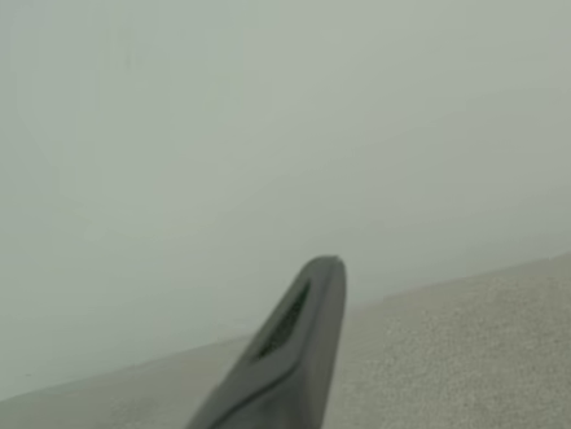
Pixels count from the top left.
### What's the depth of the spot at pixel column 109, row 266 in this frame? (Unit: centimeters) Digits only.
84.9

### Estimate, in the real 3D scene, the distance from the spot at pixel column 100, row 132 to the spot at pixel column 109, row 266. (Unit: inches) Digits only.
6.7

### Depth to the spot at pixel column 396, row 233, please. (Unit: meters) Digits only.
0.703

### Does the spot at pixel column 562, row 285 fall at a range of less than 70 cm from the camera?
Yes.

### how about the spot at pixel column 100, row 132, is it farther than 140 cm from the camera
No.

